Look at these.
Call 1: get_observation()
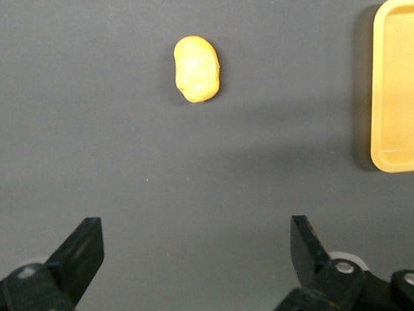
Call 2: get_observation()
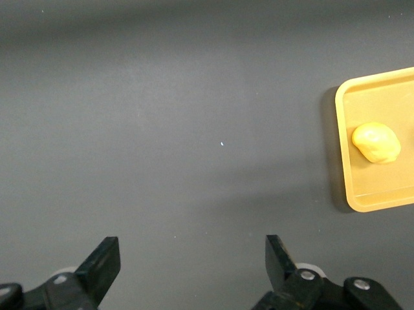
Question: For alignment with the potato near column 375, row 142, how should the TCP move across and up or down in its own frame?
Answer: Right 31.8 centimetres / up 6.3 centimetres

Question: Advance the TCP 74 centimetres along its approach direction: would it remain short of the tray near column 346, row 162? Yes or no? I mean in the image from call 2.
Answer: No

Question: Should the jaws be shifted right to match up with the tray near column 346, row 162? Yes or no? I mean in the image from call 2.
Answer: Yes

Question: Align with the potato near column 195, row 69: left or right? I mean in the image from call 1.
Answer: Left

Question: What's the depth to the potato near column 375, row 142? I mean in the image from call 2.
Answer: 46.0 centimetres

